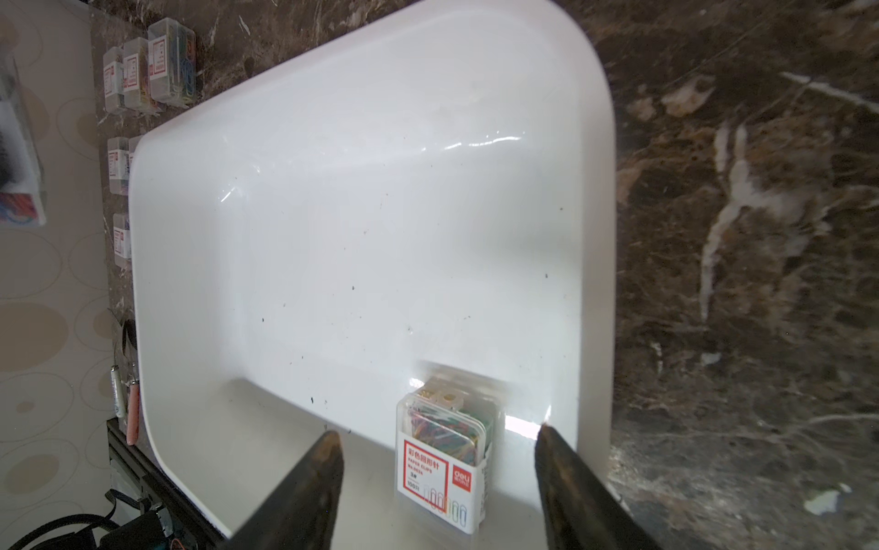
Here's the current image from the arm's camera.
Estimate the left/right move needed to align the gripper with the label located at (157, 63). Tell me briefly.
Answer:
About 294 mm to the left.
Find: distance between gripper tips and the large shallow white plastic tray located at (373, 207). Tell me briefly.
Answer:
roughly 146 mm
Given the gripper's current pointing direction, how far ahead of the fingertips is the label located at (157, 63)? Tell me briefly.
Answer:
Roughly 309 mm ahead of the tips.
Quick one: in the hand's frame, is the label located at (157, 63) up or down from the tool line, and how far? Answer in a sentence.
Answer:
You need 127 mm up.
